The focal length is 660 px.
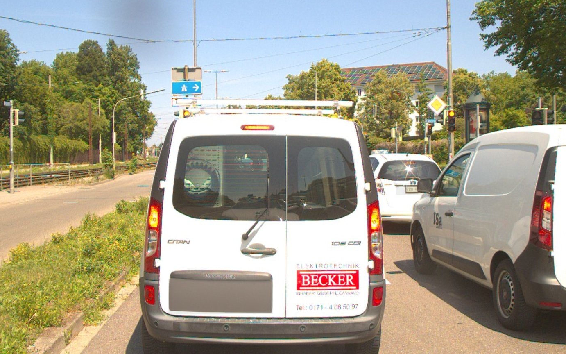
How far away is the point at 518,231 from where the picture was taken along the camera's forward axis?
5.93m

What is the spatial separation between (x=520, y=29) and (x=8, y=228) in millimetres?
35126

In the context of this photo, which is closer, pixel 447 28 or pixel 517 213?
pixel 517 213

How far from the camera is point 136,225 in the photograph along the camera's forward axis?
11.6m

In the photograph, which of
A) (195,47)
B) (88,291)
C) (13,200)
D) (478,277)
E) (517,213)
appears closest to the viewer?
(517,213)

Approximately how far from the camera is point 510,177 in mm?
6271

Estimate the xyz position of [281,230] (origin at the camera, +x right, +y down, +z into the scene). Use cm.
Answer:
(-1, 34, 436)

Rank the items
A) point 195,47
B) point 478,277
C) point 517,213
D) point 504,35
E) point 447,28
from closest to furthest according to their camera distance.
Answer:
1. point 517,213
2. point 478,277
3. point 195,47
4. point 447,28
5. point 504,35

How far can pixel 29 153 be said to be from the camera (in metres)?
69.2

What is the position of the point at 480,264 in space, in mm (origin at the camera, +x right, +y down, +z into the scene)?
(2002, 845, 6817)

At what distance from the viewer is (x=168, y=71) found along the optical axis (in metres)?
25.7

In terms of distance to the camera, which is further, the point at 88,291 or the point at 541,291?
the point at 88,291

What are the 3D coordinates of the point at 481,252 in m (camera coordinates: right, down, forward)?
(1.99, 0.72, 6.75)

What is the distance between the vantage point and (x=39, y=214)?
56.0ft

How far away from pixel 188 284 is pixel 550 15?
37.8 meters

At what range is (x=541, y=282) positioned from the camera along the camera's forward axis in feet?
18.1

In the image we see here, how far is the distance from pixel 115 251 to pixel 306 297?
4.41 meters

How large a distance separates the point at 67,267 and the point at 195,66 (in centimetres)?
2132

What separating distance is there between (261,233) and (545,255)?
104 inches

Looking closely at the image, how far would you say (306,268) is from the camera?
4.40 metres

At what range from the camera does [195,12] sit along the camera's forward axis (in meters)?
28.3

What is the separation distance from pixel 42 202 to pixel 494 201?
61.8 ft
